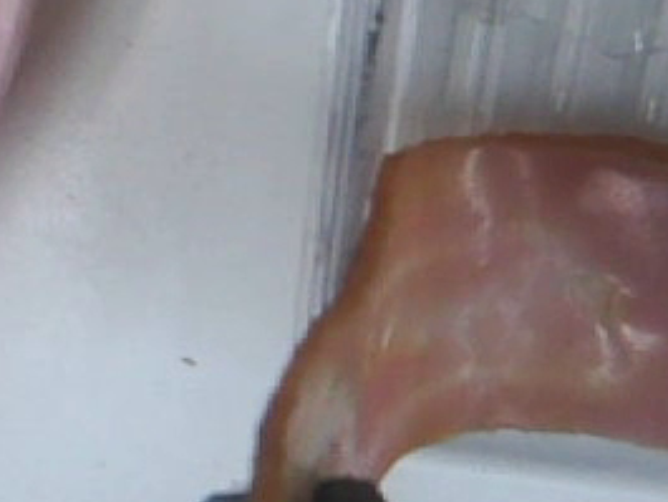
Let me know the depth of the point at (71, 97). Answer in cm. 15.8cm
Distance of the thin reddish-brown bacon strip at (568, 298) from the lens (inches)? 6.3in
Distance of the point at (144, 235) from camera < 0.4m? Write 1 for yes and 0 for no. 1
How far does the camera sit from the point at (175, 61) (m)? 0.156m
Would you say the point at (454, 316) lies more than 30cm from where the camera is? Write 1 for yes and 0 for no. 0
